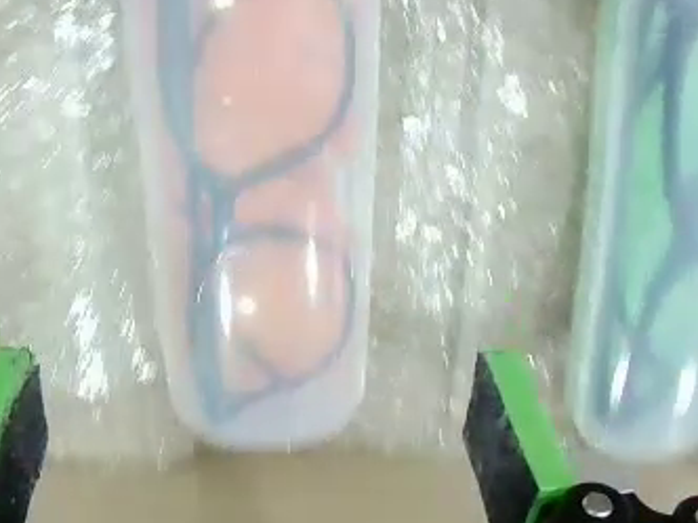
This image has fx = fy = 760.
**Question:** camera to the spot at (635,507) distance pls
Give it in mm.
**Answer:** 102 mm

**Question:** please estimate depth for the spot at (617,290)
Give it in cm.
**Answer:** 21.3 cm

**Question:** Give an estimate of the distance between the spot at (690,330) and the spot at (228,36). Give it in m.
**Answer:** 0.164 m

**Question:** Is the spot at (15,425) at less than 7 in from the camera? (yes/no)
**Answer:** yes

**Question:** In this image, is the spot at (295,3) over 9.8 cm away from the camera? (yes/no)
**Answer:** yes

